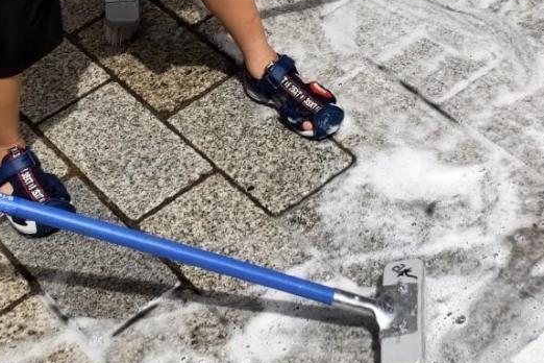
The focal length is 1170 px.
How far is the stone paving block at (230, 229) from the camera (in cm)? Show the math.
Edges: (142, 218), (302, 261)
Physical size ≈ 36.5 cm
Size in pixels = √((302 - 142)² + (261 - 218)²) = 166 px
Distance = focal length · physical size / size in pixels = 1170 · 36.5 / 166 = 257.3 cm
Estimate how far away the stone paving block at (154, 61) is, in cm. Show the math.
Edges: (94, 20), (187, 106)
Physical size ≈ 32.6 cm
Size in pixels = √((187 - 94)² + (106 - 20)²) = 127 px
Distance = focal length · physical size / size in pixels = 1170 · 32.6 / 127 = 300.3 cm
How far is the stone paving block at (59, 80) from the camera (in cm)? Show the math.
Edges: (24, 118), (93, 59)
Physical size ≈ 23.4 cm
Size in pixels = √((93 - 24)² + (118 - 59)²) = 91 px
Distance = focal length · physical size / size in pixels = 1170 · 23.4 / 91 = 300.9 cm
